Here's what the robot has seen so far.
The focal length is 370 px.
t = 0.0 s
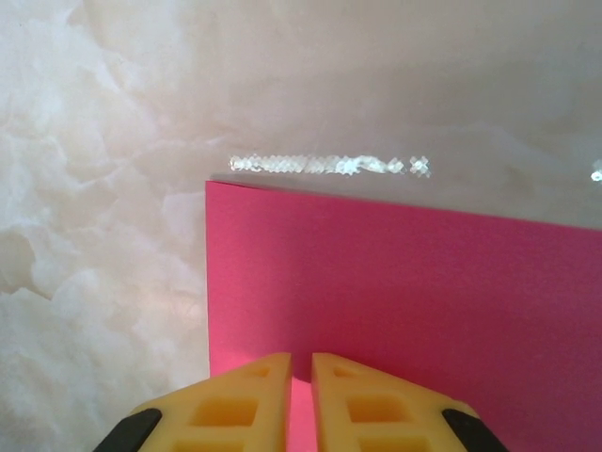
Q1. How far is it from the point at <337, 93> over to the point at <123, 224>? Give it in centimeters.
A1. Approximately 7.5cm.

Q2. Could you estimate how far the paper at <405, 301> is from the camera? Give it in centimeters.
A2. Approximately 7.8cm.

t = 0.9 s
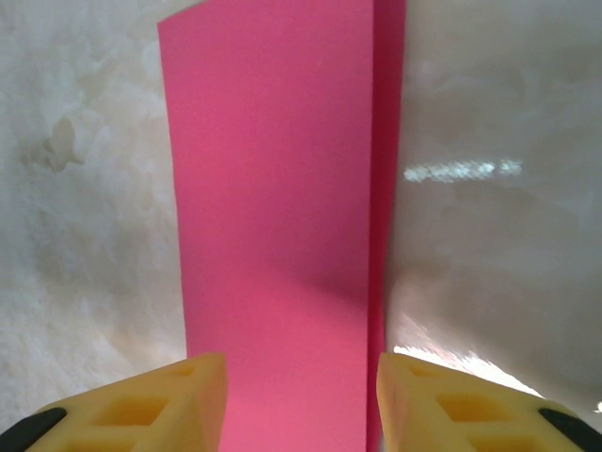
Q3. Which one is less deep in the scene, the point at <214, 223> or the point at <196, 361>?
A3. The point at <196, 361>.

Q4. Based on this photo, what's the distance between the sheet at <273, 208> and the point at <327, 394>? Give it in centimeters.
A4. Approximately 6.8cm.

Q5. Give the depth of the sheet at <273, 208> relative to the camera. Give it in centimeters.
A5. Approximately 12.8cm.

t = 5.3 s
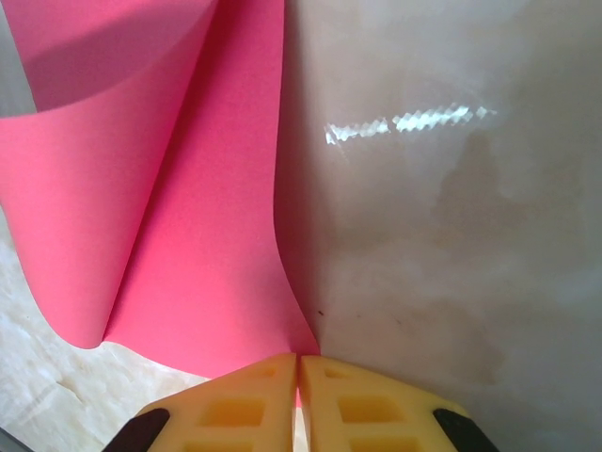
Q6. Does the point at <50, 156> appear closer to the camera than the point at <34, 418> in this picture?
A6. Yes.

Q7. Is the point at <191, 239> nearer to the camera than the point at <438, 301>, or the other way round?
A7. The point at <438, 301>.

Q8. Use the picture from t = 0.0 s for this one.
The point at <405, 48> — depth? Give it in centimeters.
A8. Approximately 6.7cm.

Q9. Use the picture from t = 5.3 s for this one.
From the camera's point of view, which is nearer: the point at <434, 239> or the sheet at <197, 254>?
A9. The point at <434, 239>.

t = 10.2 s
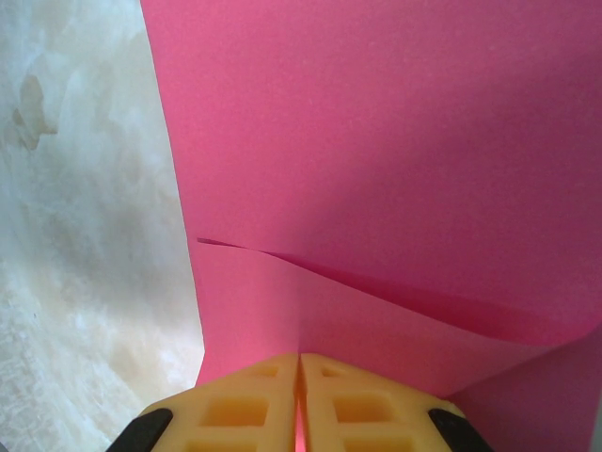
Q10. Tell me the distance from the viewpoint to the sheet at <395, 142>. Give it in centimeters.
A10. Approximately 6.7cm.

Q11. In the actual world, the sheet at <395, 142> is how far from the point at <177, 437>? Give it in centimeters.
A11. Approximately 6.1cm.

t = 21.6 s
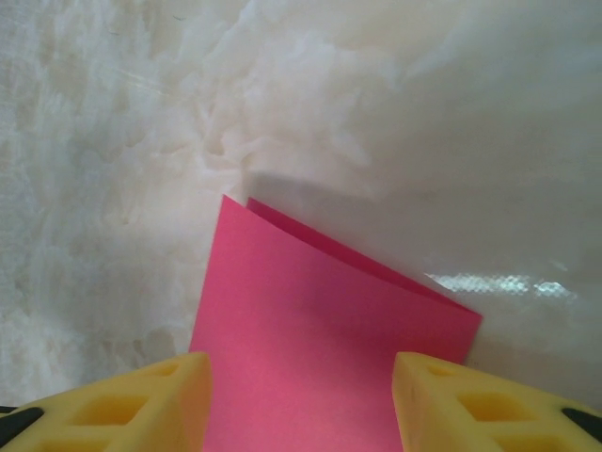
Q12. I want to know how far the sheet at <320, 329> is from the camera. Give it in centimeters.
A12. Approximately 12.3cm.

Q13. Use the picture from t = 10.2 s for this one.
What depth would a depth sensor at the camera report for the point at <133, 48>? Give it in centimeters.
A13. Approximately 10.5cm.

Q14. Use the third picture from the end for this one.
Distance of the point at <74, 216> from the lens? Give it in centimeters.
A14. Approximately 8.3cm.

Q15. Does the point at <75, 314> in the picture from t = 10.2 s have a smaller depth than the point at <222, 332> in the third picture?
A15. No.

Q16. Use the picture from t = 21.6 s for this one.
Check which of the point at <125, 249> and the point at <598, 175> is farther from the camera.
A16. The point at <125, 249>.

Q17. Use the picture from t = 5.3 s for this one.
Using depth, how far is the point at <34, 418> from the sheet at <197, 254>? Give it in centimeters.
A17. Approximately 24.0cm.

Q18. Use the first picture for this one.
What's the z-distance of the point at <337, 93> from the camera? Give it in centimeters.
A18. Approximately 7.5cm.

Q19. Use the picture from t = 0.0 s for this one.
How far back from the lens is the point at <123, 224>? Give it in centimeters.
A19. Approximately 11.0cm.

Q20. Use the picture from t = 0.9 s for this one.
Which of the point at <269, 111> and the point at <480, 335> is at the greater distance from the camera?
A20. The point at <269, 111>.

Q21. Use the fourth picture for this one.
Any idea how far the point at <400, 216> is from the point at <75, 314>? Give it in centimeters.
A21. Approximately 17.3cm.

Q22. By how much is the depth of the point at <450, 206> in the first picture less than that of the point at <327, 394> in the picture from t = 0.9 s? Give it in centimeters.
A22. 5.8cm.

